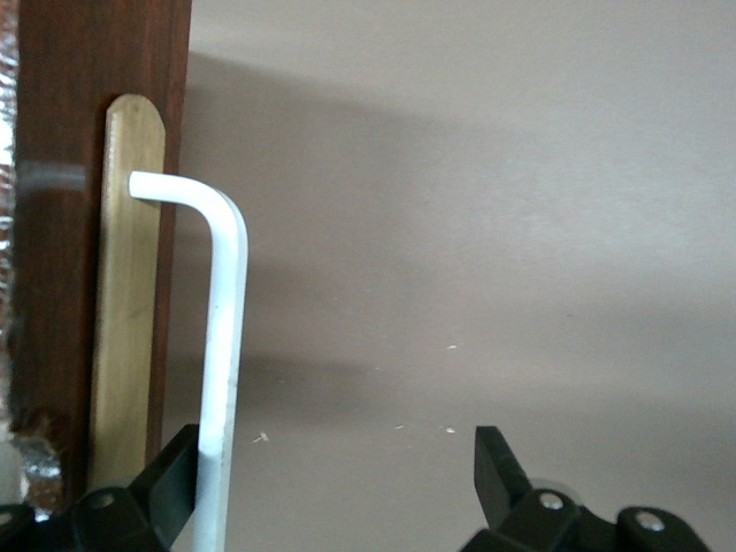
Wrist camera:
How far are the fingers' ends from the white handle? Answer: 9.5 centimeters
